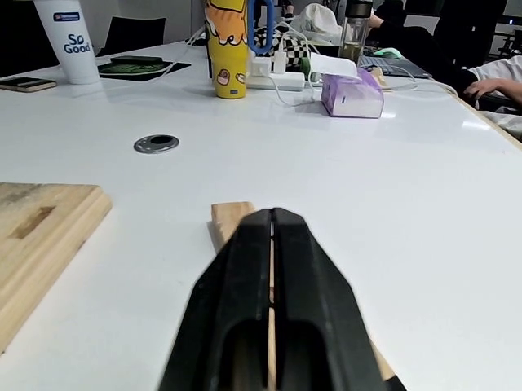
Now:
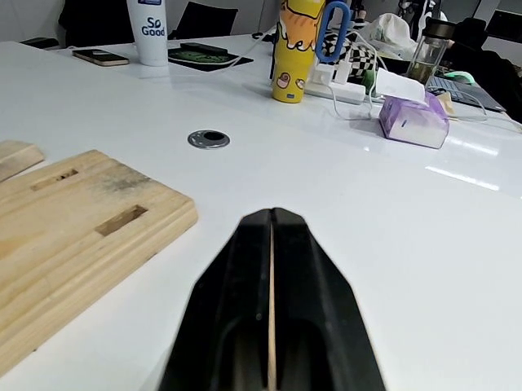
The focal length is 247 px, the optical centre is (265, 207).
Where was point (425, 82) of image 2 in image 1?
[356, 61]
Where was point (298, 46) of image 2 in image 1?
[230, 41]
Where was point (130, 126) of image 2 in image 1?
[66, 146]
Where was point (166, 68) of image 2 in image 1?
[99, 83]
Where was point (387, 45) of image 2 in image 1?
[318, 33]
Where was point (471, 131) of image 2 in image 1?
[405, 98]
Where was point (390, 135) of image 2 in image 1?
[334, 113]
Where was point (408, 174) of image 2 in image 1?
[355, 144]
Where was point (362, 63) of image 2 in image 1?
[296, 51]
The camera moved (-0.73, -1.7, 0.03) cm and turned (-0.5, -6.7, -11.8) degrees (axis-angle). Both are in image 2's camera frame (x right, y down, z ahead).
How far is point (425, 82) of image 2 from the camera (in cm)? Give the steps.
Same point in image 1: (356, 61)
Lens distortion: small
Without the rotation = (356, 61) rotated by (0.5, 6.7, 11.8) degrees = (422, 75)
Parallax in y = 75 - 82 = -7 px, too small to triangulate
Depth by eye ≈ 62.9 cm
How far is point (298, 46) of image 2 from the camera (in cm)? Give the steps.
Same point in image 1: (230, 41)
Lens distortion: small
Without the rotation = (230, 41) rotated by (0.5, 6.7, 11.8) degrees = (294, 37)
Parallax in y = 37 - 46 = -9 px, too small to triangulate
Depth by eye ≈ 47.4 cm
